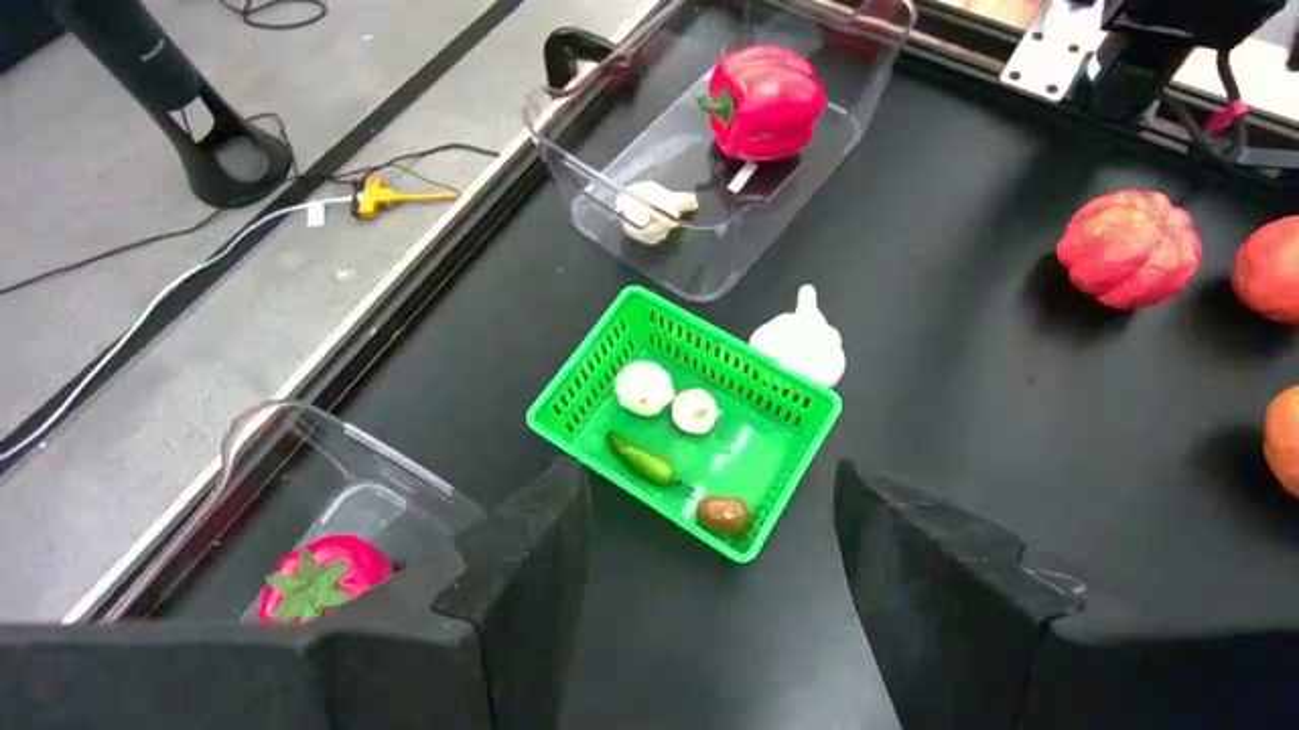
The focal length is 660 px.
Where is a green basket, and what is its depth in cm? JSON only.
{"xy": [741, 463], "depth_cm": 42.1}
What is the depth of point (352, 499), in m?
0.43
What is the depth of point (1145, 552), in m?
0.39
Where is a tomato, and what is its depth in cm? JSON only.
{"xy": [339, 566], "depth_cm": 34.4}
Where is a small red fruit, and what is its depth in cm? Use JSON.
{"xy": [1129, 250], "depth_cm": 41.3}
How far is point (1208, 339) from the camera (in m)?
0.44
